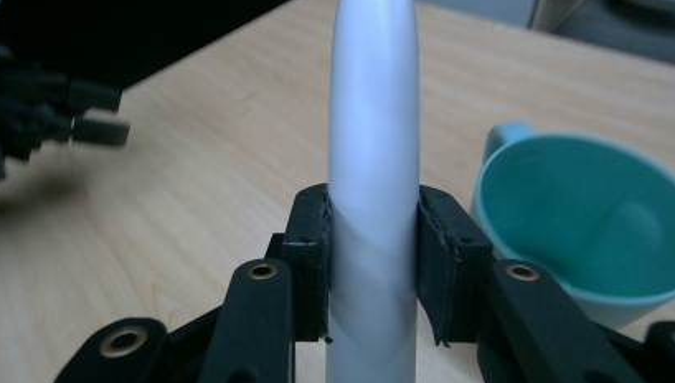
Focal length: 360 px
Can you tell me whether the spot at pixel (532, 152) or the toothbrush at (372, 182) is closer to the camera?
[A] the toothbrush at (372, 182)
[B] the spot at pixel (532, 152)
[A]
Could you estimate how far the spot at pixel (391, 98) is from the camera?
[A] 3.4 inches
[B] 6.8 inches
[C] 27.1 inches
[D] 13.6 inches
[A]
depth of the spot at pixel (448, 279)
[A] 1.8 inches
[B] 2.9 inches
[B]
